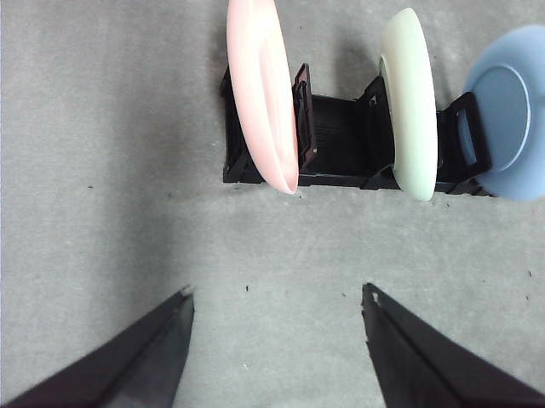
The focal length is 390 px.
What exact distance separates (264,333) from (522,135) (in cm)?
34.0

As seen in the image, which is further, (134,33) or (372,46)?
(372,46)

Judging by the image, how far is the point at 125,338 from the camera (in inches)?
3.51

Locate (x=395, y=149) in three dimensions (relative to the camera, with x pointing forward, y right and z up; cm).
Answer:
(37.9, 11.4, 5.4)

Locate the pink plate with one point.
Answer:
(263, 94)

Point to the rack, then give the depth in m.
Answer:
(341, 144), 0.471 m

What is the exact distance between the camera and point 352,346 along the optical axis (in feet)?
1.340

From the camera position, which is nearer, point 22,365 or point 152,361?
point 152,361

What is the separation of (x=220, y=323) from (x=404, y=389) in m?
0.301

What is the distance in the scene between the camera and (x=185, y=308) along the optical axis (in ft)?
0.362

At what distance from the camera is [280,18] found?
0.509 metres

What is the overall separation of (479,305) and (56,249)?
47.0 centimetres

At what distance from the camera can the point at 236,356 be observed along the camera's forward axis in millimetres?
367

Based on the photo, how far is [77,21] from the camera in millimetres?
413

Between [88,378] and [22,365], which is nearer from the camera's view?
[88,378]

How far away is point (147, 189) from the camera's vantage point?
38.5 centimetres

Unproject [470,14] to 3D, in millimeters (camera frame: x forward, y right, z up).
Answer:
(651, 321, 321)

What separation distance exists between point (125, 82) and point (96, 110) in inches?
1.74

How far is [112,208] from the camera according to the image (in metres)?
0.369
